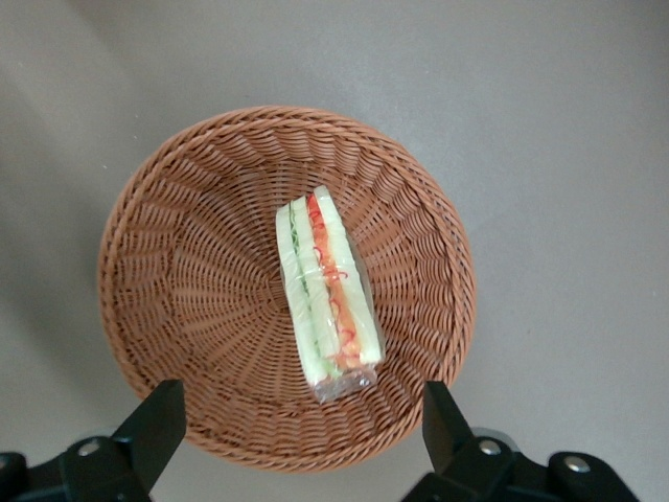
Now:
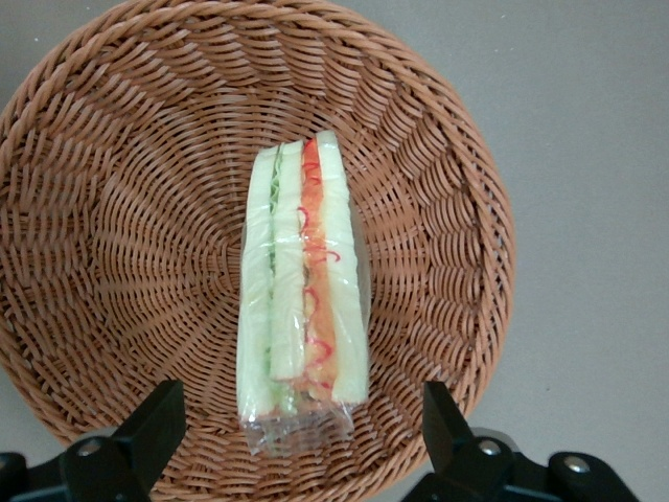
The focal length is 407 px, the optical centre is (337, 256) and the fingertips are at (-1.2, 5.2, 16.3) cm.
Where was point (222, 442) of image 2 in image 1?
[295, 421]
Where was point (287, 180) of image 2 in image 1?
[302, 228]
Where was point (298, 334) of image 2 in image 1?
[332, 328]
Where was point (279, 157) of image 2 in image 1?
[292, 212]
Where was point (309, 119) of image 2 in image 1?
[306, 178]
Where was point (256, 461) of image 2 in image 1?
[324, 429]
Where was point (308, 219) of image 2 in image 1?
[322, 253]
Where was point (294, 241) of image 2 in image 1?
[316, 270]
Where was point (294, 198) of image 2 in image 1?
[309, 241]
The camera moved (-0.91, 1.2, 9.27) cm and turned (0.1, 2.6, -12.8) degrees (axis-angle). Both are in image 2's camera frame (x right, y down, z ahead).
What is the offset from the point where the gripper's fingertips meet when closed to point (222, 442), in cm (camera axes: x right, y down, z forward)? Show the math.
Same point in image 1: (295, 421)
Lens distortion: small
Corrected for the turn = (295, 421) rotated by (-0.1, -2.6, 12.8) degrees = (240, 408)
Parallax in y = 408 - 442 = -34 px
Pixels from centre = 408 - 256 = 152 px
Depth = (focal length × move down - pixels from centre × move ahead) / parallax = (407 × 1.2 - 152 × 9.27) / (-34) = (488.4 - 1409.04) / (-34) = -920.64 / (-34) = 27.1 cm
Right of the camera = (x - centre x) × depth / focal length = (222 - 337) × 27.1 / 407 = -7.7 cm
Down from the camera = (y - centre y) × depth / focal length = (442 - 256) × 27.1 / 407 = 12.4 cm
From the fingertips = (right, down, depth) - fingertips = (-7.7, 12.4, 27.1) - (-1.2, 5.2, 16.3) = (-6.5, 7.2, 10.8) cm
If I closed now, would that point be between the fingertips? no
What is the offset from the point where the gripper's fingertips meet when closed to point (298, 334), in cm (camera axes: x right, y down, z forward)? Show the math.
Same point in image 1: (332, 328)
Lens distortion: small
Corrected for the turn = (332, 328) rotated by (-0.1, -2.6, 12.8) degrees = (298, 324)
Parallax in y = 324 - 334 = -10 px
Pixels from centre = 324 - 256 = 68 px
Depth = (focal length × move down - pixels from centre × move ahead) / parallax = (407 × 1.2 - 68 × 9.27) / (-10) = (488.4 - 630.36) / (-10) = -141.96 / (-10) = 14.2 cm
Right of the camera = (x - centre x) × depth / focal length = (298 - 337) × 14.2 / 407 = -1.4 cm
Down from the camera = (y - centre y) × depth / focal length = (334 - 256) × 14.2 / 407 = 2.7 cm
From the fingertips = (right, down, depth) - fingertips = (-1.4, 2.7, 14.2) - (-1.2, 5.2, 16.3) = (-0.2, -2.5, -2.1) cm
If I closed now, would that point be between the fingertips? no
